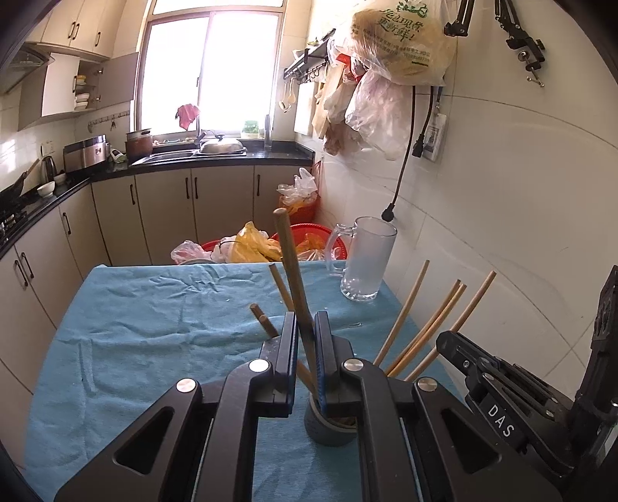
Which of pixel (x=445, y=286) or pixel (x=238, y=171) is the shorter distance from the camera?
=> pixel (x=445, y=286)
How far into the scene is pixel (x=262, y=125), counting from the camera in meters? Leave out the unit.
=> 1.607
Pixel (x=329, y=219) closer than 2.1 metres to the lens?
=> Yes.
